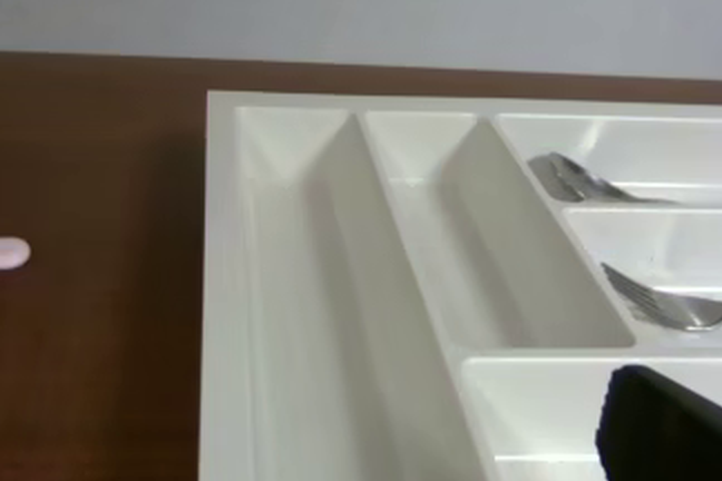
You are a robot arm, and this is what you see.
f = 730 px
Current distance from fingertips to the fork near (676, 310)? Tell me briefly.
About 349 mm.

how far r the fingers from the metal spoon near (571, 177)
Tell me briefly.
My estimate: 403 mm.

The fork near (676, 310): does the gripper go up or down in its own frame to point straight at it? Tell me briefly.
It's down in the gripper's frame.

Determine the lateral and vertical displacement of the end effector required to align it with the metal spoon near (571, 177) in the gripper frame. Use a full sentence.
Move the gripper 191 mm to the right and 139 mm down.

